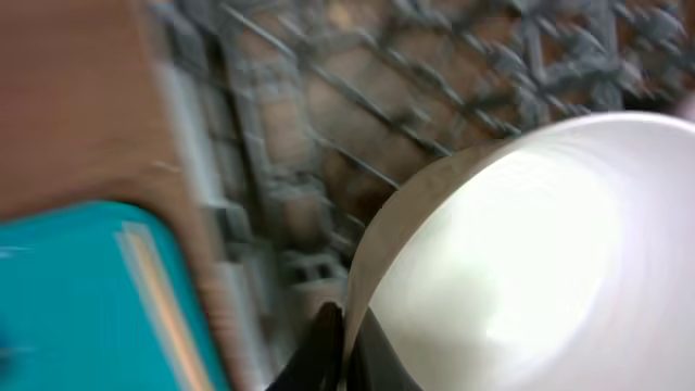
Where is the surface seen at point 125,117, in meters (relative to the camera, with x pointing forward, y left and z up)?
(0.259, 0.162, 0.057)

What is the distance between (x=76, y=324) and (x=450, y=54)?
0.356m

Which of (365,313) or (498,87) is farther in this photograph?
(498,87)

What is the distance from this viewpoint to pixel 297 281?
10.59 inches

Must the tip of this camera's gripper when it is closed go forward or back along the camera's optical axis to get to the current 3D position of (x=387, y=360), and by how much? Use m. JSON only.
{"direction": "back", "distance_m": 0.031}

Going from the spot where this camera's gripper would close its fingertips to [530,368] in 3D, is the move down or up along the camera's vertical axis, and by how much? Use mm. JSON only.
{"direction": "down", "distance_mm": 30}

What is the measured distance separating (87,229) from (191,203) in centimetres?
8.2

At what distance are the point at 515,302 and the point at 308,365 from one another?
9.3 centimetres

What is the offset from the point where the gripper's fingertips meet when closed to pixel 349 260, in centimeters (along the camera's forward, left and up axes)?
(17.4, -0.4, -1.5)

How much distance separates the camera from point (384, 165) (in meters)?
0.265

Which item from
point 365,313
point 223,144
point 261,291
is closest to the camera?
point 365,313

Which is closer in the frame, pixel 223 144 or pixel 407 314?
pixel 407 314

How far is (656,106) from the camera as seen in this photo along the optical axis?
254 millimetres

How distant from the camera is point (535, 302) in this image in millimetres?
126

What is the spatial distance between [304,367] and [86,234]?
0.923 feet

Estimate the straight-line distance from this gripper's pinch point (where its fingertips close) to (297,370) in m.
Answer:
0.035

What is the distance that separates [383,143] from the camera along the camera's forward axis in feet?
0.862

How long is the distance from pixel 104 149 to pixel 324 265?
0.186 meters

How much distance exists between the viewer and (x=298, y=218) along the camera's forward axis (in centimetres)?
26.4

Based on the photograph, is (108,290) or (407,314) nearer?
(407,314)

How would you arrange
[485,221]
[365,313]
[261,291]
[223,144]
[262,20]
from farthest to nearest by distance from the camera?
[261,291]
[262,20]
[223,144]
[485,221]
[365,313]

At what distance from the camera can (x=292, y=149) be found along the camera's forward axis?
10.11 inches

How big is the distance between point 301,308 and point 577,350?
19.1cm

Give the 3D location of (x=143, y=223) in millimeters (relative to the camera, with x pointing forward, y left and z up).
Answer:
(266, 152, -22)

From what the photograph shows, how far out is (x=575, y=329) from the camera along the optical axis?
5.05 inches

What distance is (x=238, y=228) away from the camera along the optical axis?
18.8 cm

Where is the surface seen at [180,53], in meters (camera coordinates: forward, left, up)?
(0.168, 0.078, 0.067)
